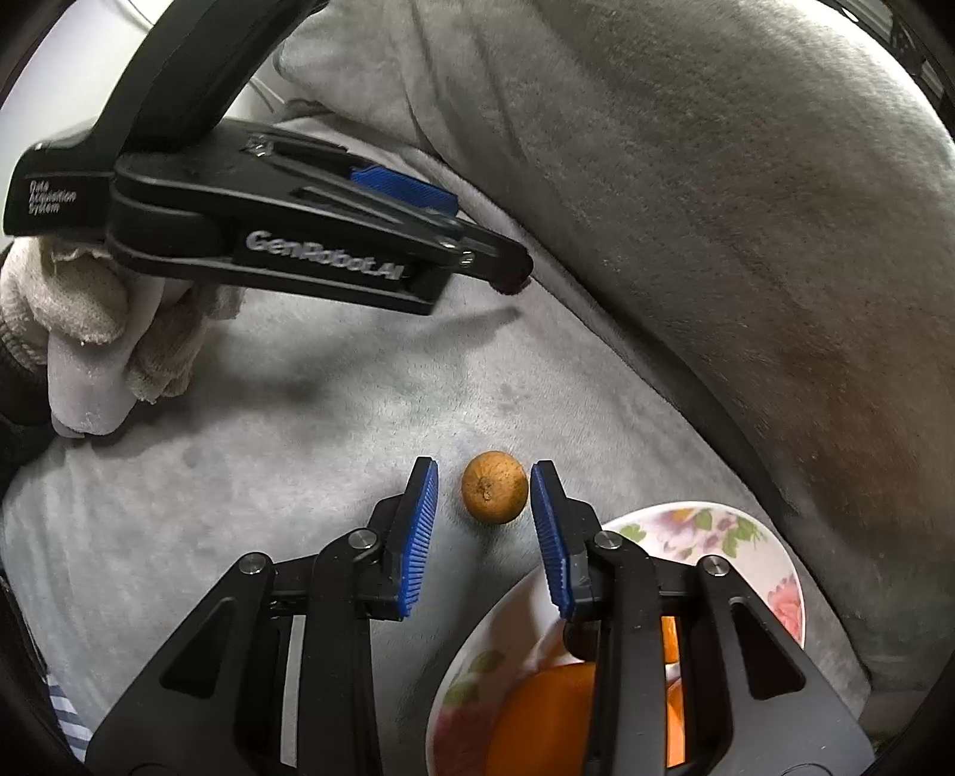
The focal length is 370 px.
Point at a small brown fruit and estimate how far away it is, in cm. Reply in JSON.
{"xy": [495, 480], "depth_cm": 12.6}
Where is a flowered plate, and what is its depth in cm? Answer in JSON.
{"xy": [515, 642], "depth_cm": 9.9}
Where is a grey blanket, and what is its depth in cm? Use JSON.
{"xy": [738, 174], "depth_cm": 8.4}
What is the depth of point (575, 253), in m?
0.18
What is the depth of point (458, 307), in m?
0.18
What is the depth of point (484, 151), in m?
0.18
